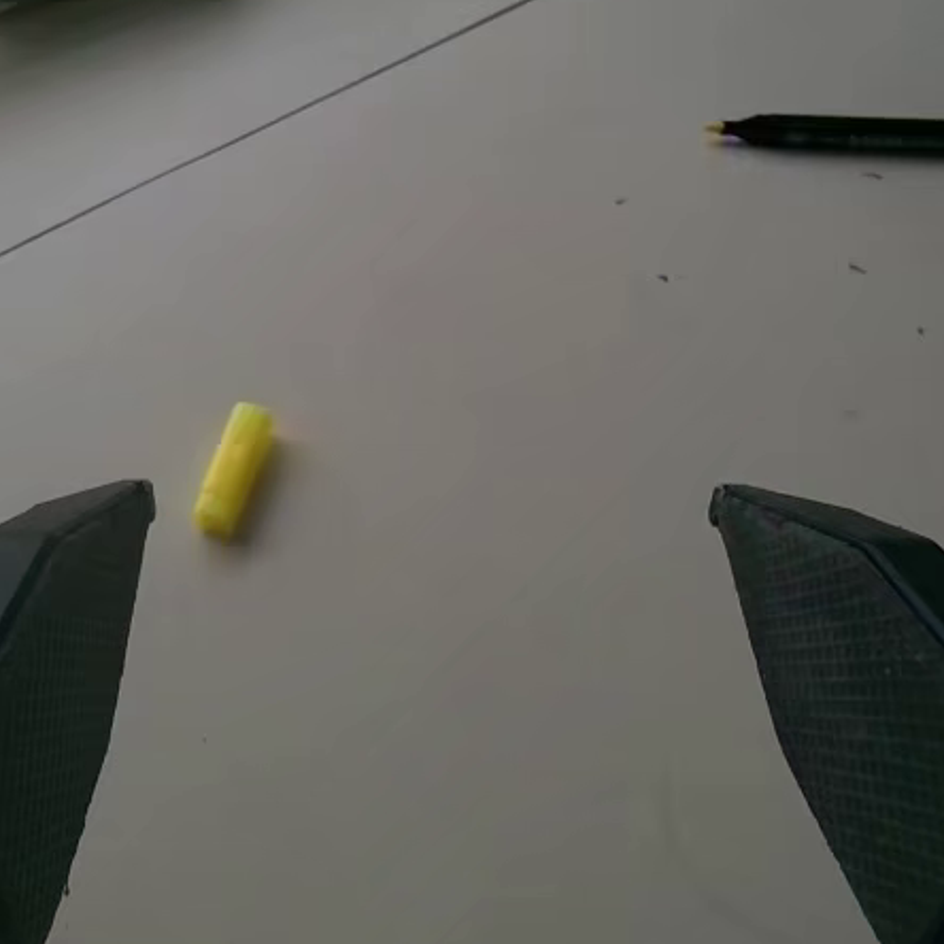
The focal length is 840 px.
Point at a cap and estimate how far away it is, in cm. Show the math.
Pixel: (234, 466)
Opposite edges: (209, 533), (261, 407)
Size in the image = √((261 - 209)² + (533 - 407)²) = 136 px
Physical size ≈ 3.4 cm
Distance from the camera = focal length × physical size / size in the image = 840 × 3.4 / 136 = 21.0 cm
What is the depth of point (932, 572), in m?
0.070
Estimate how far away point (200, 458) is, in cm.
21.5
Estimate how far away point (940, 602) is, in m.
0.068
